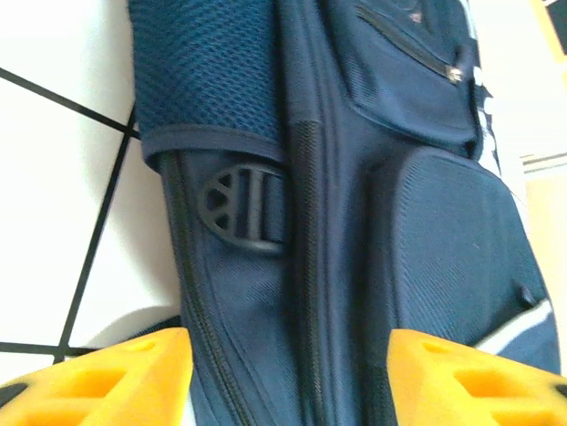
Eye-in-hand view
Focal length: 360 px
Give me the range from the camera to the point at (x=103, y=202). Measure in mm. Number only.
161

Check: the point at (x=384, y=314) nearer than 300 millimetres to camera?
Yes.

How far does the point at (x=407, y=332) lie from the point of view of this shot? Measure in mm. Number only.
86

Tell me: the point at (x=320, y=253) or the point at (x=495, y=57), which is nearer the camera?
point at (x=320, y=253)

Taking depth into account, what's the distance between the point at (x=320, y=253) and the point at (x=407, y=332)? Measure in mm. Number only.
48

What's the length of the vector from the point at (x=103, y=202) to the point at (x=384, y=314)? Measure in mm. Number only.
128

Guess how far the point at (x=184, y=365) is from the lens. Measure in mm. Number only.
90

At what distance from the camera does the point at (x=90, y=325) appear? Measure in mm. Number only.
149

